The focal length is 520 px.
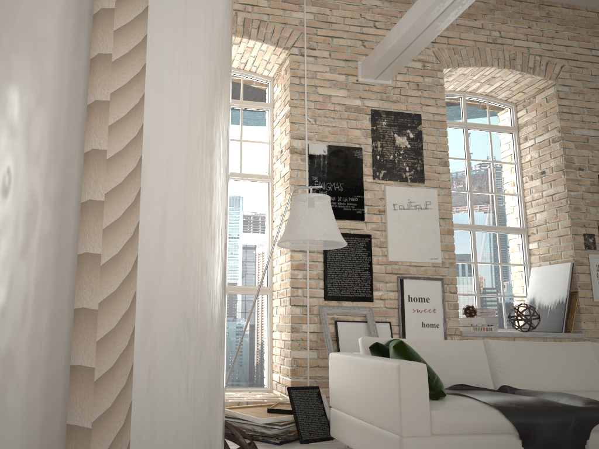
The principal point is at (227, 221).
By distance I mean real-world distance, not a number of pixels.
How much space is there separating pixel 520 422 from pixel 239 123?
412cm

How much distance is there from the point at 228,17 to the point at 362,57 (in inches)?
233

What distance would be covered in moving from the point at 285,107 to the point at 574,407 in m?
3.68

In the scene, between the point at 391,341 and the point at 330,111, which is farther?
the point at 330,111

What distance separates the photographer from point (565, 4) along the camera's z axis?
6.33m

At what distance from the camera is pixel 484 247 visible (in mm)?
6296

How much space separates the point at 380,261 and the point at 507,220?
7.41 ft

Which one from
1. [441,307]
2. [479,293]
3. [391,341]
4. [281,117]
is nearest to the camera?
[391,341]

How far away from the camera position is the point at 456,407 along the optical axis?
9.68ft

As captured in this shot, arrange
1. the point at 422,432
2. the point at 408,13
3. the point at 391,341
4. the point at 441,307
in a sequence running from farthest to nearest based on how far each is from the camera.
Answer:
the point at 441,307 > the point at 408,13 > the point at 391,341 > the point at 422,432

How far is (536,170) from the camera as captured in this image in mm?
6305

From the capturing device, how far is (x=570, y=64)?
6.18 metres

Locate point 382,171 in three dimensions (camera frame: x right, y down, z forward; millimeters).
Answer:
(1617, -525, 5452)

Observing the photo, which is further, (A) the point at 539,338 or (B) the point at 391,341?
(A) the point at 539,338

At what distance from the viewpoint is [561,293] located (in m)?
5.66

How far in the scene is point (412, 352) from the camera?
124 inches

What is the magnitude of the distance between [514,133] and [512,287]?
198 centimetres

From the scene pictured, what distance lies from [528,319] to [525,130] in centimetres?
248

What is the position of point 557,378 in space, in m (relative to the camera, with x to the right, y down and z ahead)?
(2.43, 1.16, 3.85)

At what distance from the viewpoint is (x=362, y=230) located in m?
5.30

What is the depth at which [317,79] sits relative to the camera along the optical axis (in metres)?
5.54

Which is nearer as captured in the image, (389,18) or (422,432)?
(422,432)

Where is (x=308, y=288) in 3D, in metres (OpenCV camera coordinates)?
(0.79, 0.65, 5.07)
